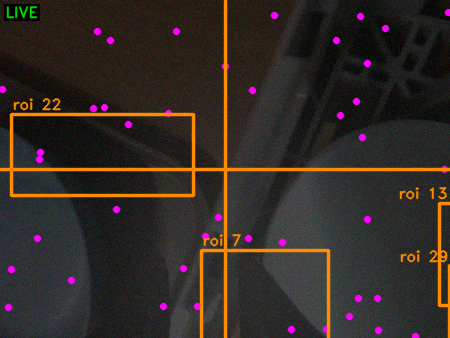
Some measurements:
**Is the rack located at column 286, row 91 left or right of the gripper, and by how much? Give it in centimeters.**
right 3.0 centimetres

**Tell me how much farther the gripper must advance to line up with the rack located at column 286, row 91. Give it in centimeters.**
about 4.5 centimetres

